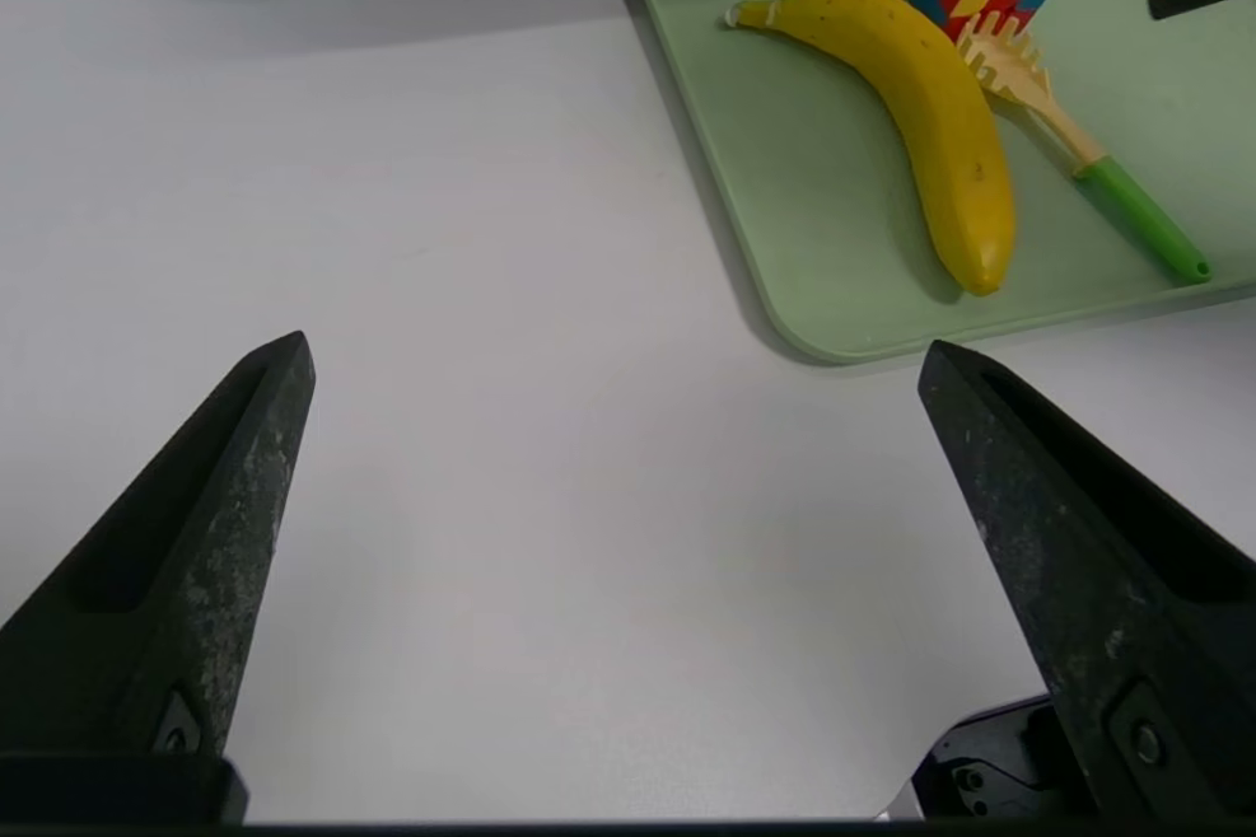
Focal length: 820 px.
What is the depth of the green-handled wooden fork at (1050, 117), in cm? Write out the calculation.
Real size ≈ 16.5 cm
Edges: (974, 20), (1173, 272)
Apparent size = √((1173 − 974)² + (272 − 20)²) = 321 px
Distance from the camera = focal length × real size ÷ apparent size = 820 × 16.5 ÷ 321 = 42.1 cm
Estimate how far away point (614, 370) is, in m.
0.348
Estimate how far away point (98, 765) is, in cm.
5.9
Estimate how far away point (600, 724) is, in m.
0.290
